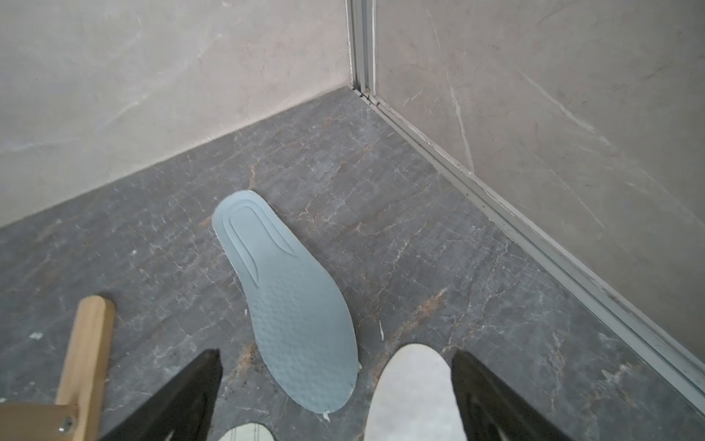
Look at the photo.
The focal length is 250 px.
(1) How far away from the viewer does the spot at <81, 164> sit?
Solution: Relative to the camera, the spot at <81, 164> sits at a depth of 14.5 inches.
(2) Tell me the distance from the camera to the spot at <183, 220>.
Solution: The depth of the spot at <183, 220> is 12.4 inches.
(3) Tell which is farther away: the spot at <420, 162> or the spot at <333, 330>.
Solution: Ranking the spot at <420, 162> and the spot at <333, 330> by depth, the farther comes out as the spot at <420, 162>.
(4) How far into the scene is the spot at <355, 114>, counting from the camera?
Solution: The estimated depth of the spot at <355, 114> from the camera is 15.6 inches.
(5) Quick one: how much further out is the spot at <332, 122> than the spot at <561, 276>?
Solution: The additional distance from the camera to the spot at <332, 122>, beyond the spot at <561, 276>, is 6.8 inches.
